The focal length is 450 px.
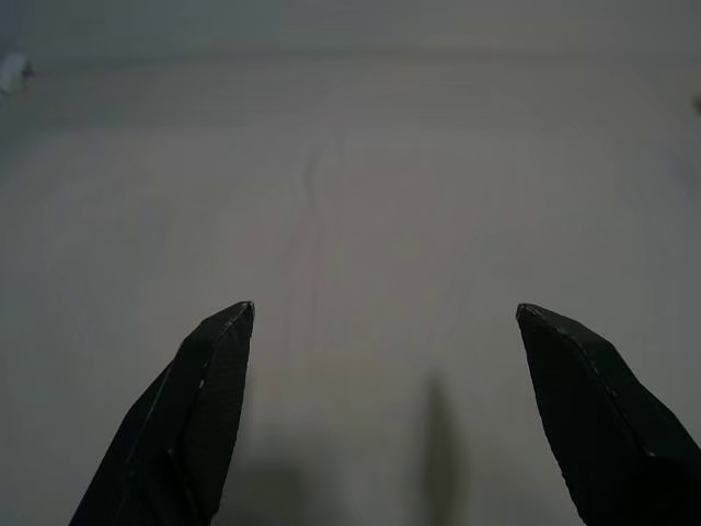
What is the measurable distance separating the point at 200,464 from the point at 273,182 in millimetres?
258

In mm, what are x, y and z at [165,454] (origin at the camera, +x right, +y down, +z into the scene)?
(-26, 28, 63)

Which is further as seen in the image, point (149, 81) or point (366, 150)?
point (149, 81)

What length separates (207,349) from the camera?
8.1cm

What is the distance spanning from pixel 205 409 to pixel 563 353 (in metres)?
0.066

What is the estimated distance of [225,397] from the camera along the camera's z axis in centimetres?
8.3

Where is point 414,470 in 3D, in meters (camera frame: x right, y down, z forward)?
(0.026, 0.084, 0.177)

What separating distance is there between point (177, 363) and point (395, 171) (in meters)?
0.267

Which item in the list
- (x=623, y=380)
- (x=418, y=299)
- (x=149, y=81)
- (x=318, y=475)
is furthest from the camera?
(x=149, y=81)

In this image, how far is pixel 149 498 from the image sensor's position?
62mm

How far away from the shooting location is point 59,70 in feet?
2.786

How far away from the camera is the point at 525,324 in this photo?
0.105 metres

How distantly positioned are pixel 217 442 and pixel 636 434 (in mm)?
66

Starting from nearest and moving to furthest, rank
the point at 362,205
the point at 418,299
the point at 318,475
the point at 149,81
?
the point at 318,475, the point at 418,299, the point at 362,205, the point at 149,81

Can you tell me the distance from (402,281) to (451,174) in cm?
11.8

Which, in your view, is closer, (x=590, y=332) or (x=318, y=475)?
(x=590, y=332)

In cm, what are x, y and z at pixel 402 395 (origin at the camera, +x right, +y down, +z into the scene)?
(2.3, 5.9, 19.3)

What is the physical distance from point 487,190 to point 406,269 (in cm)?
10.1

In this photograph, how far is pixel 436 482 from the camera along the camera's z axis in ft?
0.571

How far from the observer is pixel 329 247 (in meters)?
0.261

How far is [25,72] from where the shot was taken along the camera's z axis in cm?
84.7

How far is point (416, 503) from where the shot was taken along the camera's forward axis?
17.0cm
